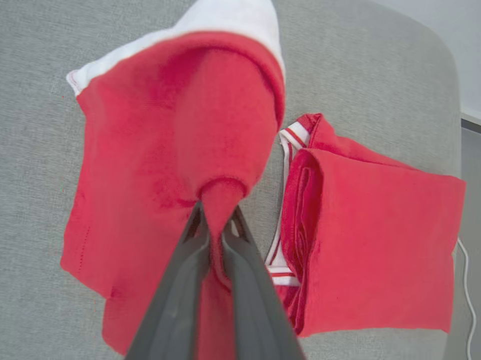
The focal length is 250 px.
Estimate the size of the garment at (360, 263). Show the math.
Actual size ≈ 16.4 cm
Edge pixels: (354, 328), (373, 151)
Size in the image = sqrt((373 - 354)^2 + (328 - 151)^2) = 178 px
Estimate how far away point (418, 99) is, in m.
0.27
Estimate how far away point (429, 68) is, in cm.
28.6
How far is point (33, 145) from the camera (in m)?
0.19
